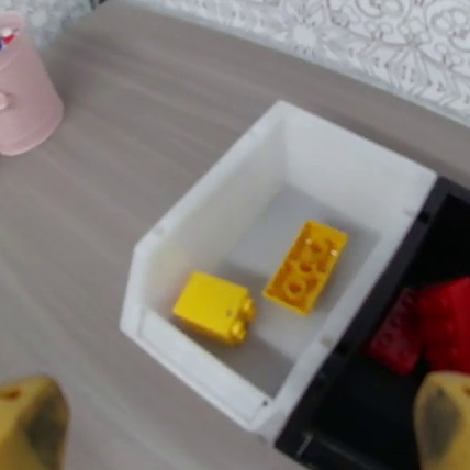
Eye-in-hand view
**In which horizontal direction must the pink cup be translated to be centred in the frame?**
right

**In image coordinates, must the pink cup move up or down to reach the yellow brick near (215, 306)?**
down

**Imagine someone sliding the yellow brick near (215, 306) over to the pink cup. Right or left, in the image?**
left

